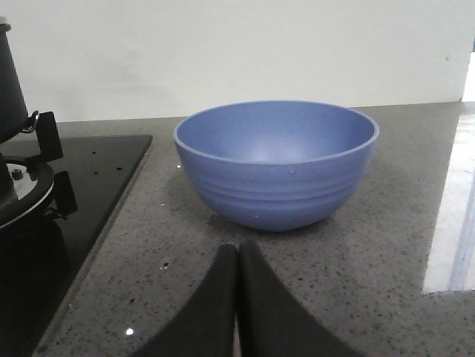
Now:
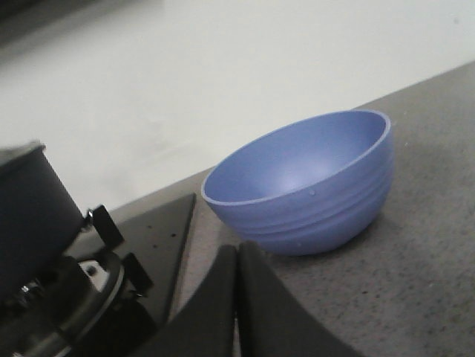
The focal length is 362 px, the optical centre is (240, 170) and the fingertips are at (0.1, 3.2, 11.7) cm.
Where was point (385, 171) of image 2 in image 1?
[358, 174]
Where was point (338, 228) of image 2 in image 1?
[298, 213]
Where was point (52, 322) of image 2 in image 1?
out of view
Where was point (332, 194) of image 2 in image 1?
[307, 178]
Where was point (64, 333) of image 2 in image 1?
out of view
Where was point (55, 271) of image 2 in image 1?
out of view
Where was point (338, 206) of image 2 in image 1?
[308, 192]
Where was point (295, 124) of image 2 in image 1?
[285, 102]
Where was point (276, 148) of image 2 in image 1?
[258, 118]
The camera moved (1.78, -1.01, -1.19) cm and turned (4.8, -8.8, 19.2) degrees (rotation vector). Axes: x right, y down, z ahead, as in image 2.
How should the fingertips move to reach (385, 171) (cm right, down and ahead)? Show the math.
In image 1: (358, 174)
Lens distortion: small
Without the rotation = (358, 174) rotated by (-4.8, 8.8, -19.2) degrees = (422, 154)
Parallax in x = 422 - 385 = 37 px
Pixels from centre = 422 - 240 = 182 px
Depth = (focal length * move right - pixels from centre * move ahead) / parallax = (362 * 1.78 - 182 * (-1.19)) / 37 = (644.36 - (-216.58)) / 37 = 860.94 / 37 = 23.3 cm
Right of the camera = (x - centre x) * depth / focal length = (385 - 240) * 23.3 / 362 = 9.3 cm
Down from the camera = (y - centre y) * depth / focal length = (171 - 170) * 23.3 / 362 = 0.1 cm
Offset = (right, down, depth) - fingertips = (9.3, 0.1, 23.3) - (0.1, 3.2, 11.7) = (9.2, -3.1, 11.6) cm
Between the fingers? no
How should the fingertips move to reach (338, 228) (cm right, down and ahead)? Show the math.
In image 1: (298, 213)
Lens distortion: small
Without the rotation = (298, 213) rotated by (-4.8, 8.8, -19.2) degrees = (374, 214)
Parallax in x = 374 - 338 = 36 px
Pixels from centre = 374 - 240 = 134 px
Depth = (focal length * move right - pixels from centre * move ahead) / parallax = (362 * 1.78 - 134 * (-1.19)) / 36 = (644.36 - (-159.46)) / 36 = 803.82 / 36 = 22.3 cm
Right of the camera = (x - centre x) * depth / focal length = (338 - 240) * 22.3 / 362 = 6.0 cm
Down from the camera = (y - centre y) * depth / focal length = (228 - 170) * 22.3 / 362 = 3.6 cm
Offset = (right, down, depth) - fingertips = (6.0, 3.6, 22.3) - (0.1, 3.2, 11.7) = (5.9, 0.4, 10.6) cm
Between the fingers? no
